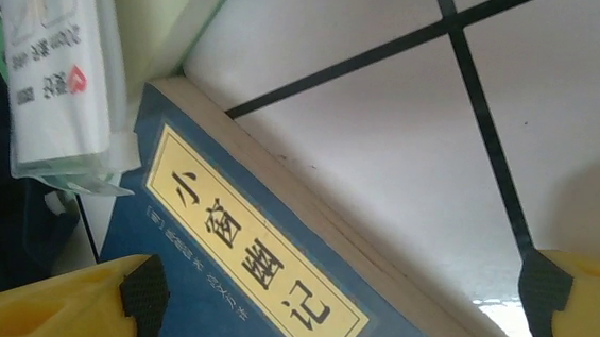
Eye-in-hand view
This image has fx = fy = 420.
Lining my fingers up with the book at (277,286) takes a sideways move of 0.020 m to the left.
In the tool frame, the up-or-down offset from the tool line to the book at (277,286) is 0.034 m down.
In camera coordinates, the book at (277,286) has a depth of 0.133 m.
